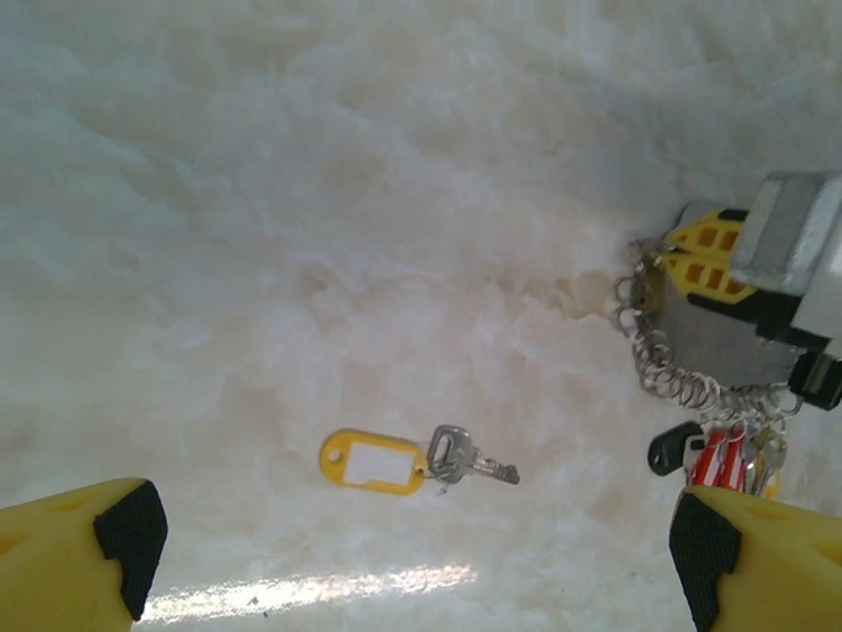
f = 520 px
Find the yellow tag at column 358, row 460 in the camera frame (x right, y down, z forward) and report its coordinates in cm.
(-2.3, 5.9, 21.7)

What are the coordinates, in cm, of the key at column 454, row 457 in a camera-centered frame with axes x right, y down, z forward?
(2.0, 6.3, 23.8)

